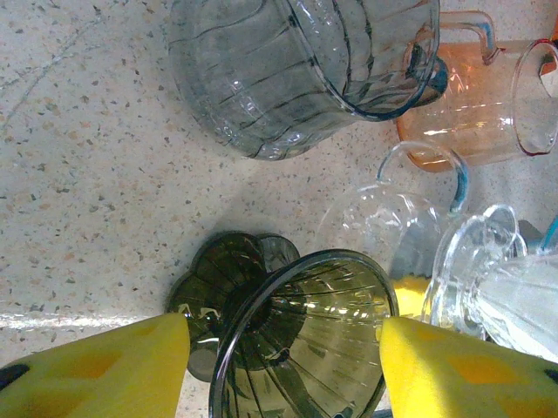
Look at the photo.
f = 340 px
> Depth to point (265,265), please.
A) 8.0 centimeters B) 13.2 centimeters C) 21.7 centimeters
C) 21.7 centimeters
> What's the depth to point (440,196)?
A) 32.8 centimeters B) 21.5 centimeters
A) 32.8 centimeters
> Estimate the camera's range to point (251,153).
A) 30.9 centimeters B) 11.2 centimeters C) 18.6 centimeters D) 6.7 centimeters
C) 18.6 centimeters
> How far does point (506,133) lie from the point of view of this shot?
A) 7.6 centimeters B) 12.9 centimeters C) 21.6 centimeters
C) 21.6 centimeters
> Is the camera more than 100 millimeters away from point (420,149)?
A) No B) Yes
B) Yes
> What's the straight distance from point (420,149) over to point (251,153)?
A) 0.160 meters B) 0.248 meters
A) 0.160 meters
